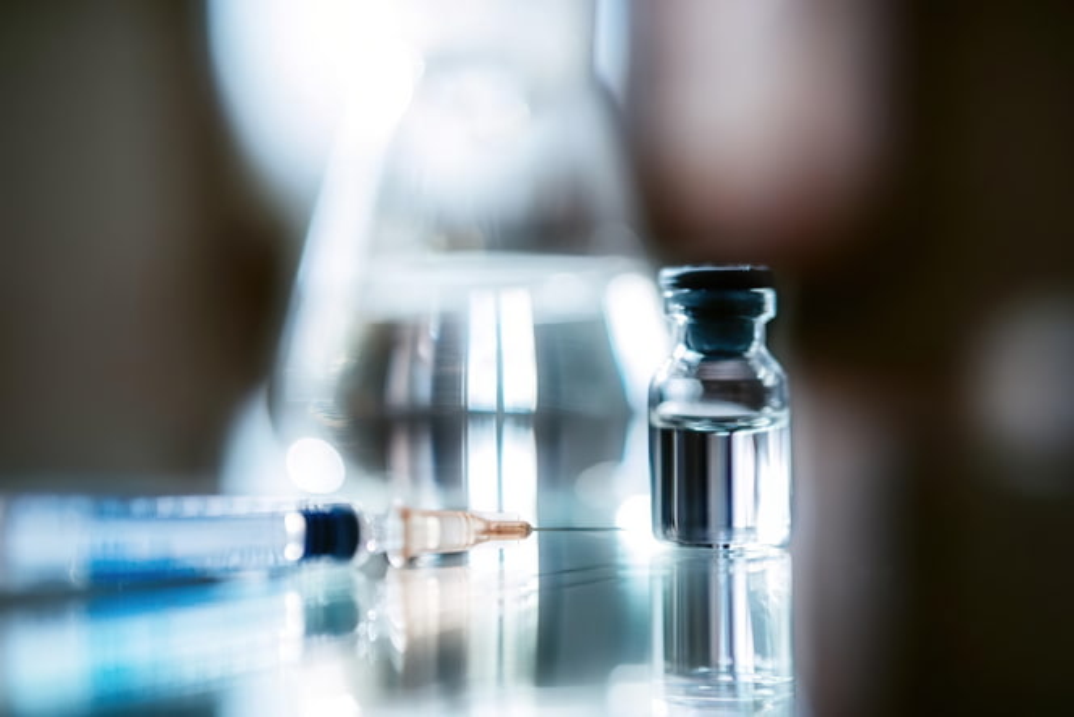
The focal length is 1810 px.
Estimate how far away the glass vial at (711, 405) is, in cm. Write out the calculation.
Edges: (720, 266), (718, 548)
Physical span ≈ 3.3 cm
Span in the image = √((720 - 718)² + (548 - 266)²) = 282 px
Depth = focal length · physical span / span in the image = 1810 · 3.3 / 282 = 21.2 cm
